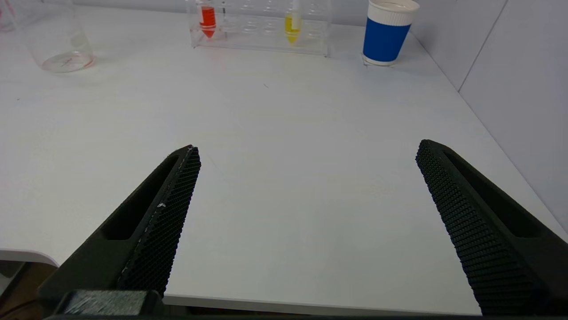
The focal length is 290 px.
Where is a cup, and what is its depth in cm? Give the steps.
Pixel: (391, 14)
Opposite edges: (366, 29), (406, 34)
Size in pixels = √((406 - 366)² + (34 - 29)²) = 40 px
Actual size ≈ 6.3 cm
Distance from the camera = focal length × actual size / size in pixels = 290 × 6.3 / 40 = 45.7 cm
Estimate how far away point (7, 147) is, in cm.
29.6
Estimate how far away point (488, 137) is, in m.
0.360
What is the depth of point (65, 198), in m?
0.255
